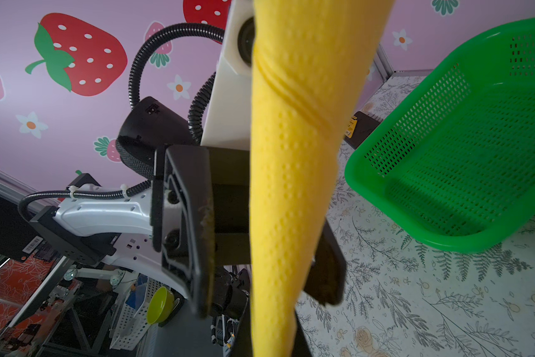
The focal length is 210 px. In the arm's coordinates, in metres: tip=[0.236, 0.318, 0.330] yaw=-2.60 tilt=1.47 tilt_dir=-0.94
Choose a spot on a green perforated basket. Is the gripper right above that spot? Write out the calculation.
Green perforated basket: pixel (461, 239)
Going straight down, the gripper lands: below the picture
Error right in the picture ≈ 0.111 m
Error up in the picture ≈ 0.112 m
Picture right, in the arm's axes = (cos(yaw), sin(yaw)) = (cos(-2.60), sin(-2.60)) = (-0.857, -0.516)
Picture up, in the arm's axes = (-sin(yaw), cos(yaw)) = (0.516, -0.857)
Move = error right × picture right + error up × picture up = 0.111 × (-0.857, -0.516) + 0.112 × (0.516, -0.857) = (-0.037, -0.153) m
New position = tip + move = (0.236, 0.318) + (-0.037, -0.153) = (0.199, 0.165) m
Distance to move = √((-0.037)² + (-0.153)²) = 0.157 m
Lined up (within 0.02 m)? 0.157 ≥ 0.02, so no
